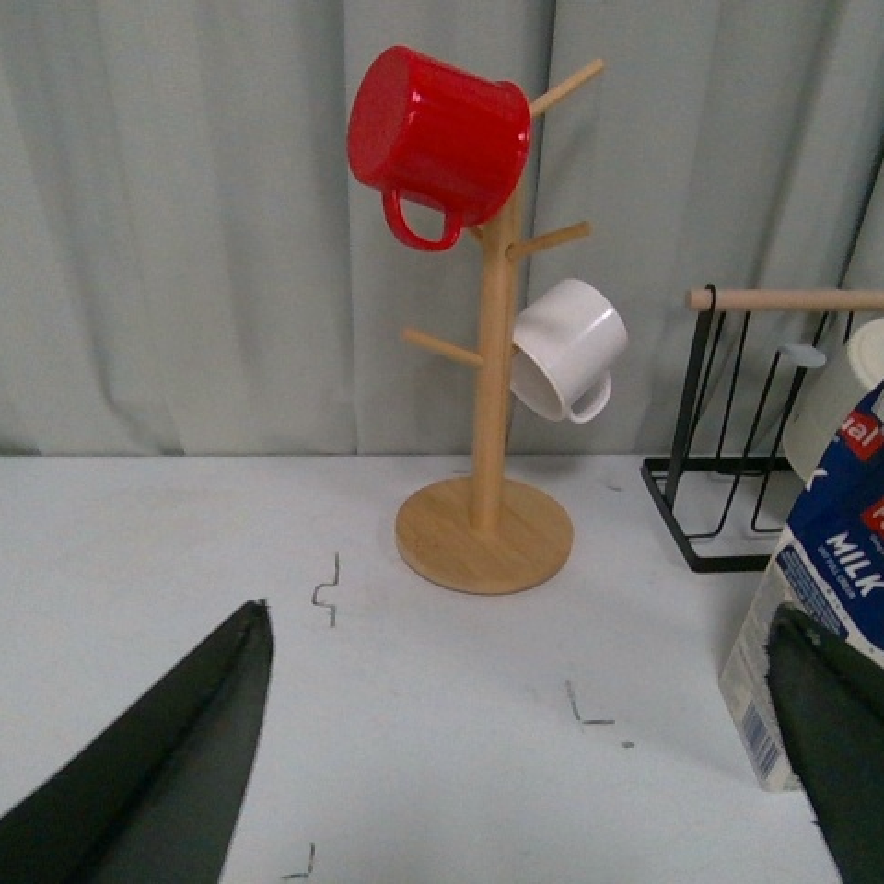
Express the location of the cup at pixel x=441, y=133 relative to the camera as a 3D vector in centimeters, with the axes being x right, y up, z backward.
(0.1, 14.7, -33.7)
